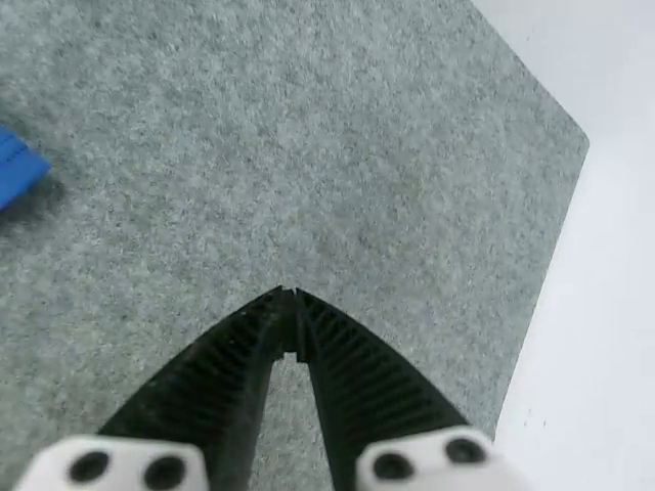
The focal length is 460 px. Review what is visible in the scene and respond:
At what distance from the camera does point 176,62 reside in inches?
9.07

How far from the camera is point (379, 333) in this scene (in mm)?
319

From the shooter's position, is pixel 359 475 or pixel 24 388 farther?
pixel 24 388

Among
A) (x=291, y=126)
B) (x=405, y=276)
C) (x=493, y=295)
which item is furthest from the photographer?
(x=493, y=295)

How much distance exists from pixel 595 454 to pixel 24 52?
0.437 metres

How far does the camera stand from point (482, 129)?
35.3 centimetres

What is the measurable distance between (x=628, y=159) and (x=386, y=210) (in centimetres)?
25.1

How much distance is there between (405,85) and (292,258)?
14.0cm

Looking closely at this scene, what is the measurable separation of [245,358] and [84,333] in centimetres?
14.7

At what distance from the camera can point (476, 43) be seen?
34.0cm

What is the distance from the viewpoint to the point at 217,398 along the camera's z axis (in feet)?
0.301

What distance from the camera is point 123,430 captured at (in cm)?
8.1

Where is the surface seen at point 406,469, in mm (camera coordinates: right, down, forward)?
(14, 38, 76)

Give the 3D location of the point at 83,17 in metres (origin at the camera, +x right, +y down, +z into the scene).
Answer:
(-0.106, -0.098, 0.207)

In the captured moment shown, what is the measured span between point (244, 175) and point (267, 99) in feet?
0.146

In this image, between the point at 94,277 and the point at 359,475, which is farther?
the point at 94,277

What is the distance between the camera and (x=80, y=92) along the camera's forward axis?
0.208 meters

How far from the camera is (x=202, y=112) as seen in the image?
0.784 feet

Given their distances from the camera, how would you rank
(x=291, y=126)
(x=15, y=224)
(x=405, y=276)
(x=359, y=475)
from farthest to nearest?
(x=405, y=276) > (x=291, y=126) > (x=15, y=224) > (x=359, y=475)

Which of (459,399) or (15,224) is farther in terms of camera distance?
(459,399)

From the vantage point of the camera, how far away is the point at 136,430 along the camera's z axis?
8.1 centimetres

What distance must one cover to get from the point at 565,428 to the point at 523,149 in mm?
225

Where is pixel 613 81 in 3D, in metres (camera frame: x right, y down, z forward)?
(0.275, -0.149, 0.439)
